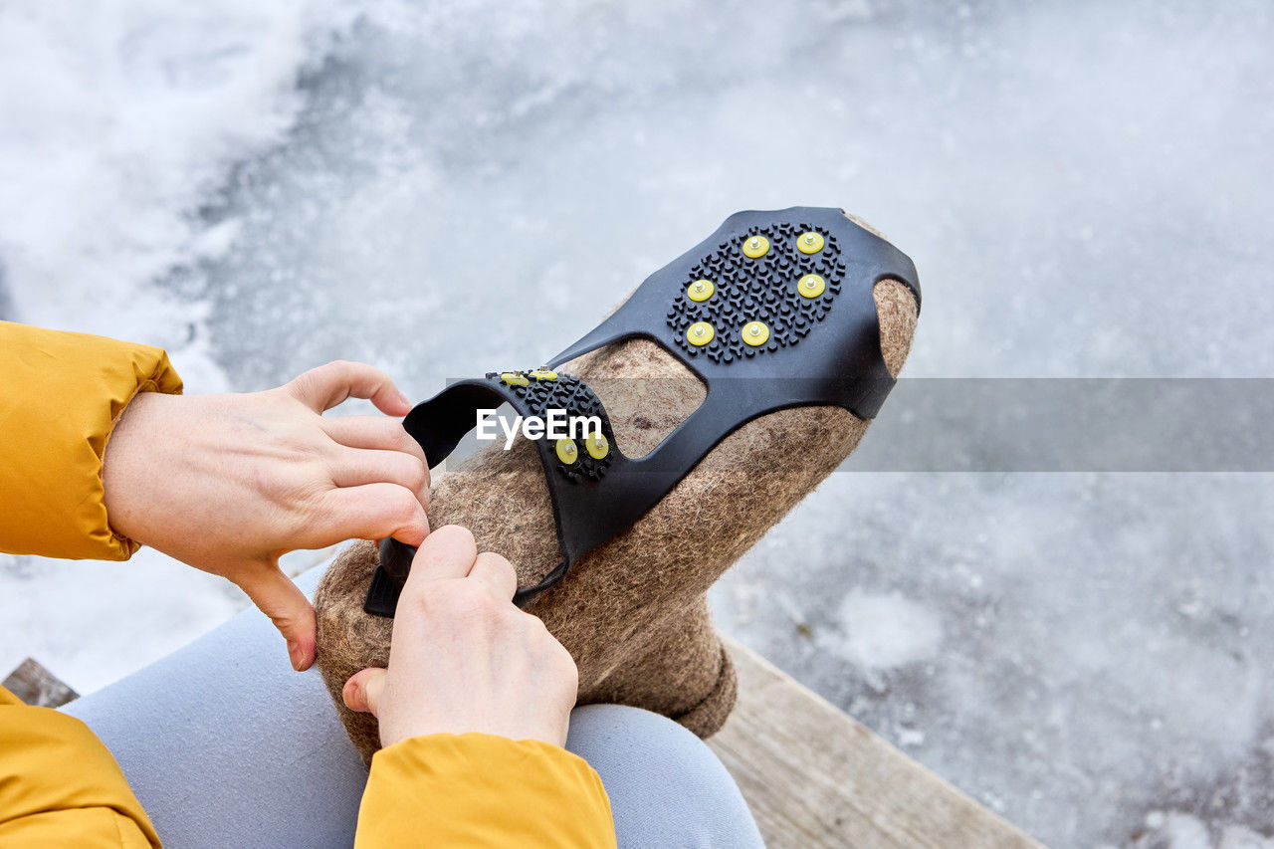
From the image, estimate how long the black rubber ice cleat at <728, 336> really is. Answer in centimeters. Format: JSON

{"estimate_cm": 26.9}

From the image, estimate how long the brown felt boot at <636, 566> really is. Answer in centimeters. Format: JSON

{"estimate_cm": 27.2}

Say the depth of the black rubber ice cleat at <728, 336>. Answer in centimeters. Format: JSON

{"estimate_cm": 51.7}

